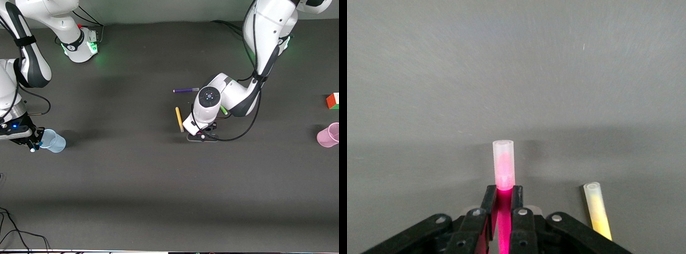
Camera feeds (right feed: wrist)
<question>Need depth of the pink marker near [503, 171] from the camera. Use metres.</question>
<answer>0.151</answer>
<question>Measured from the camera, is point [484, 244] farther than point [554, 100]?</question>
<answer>nope</answer>
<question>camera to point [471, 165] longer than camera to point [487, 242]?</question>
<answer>yep</answer>
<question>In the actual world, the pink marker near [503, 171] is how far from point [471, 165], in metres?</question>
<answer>0.058</answer>
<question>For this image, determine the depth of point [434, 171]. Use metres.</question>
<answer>0.198</answer>
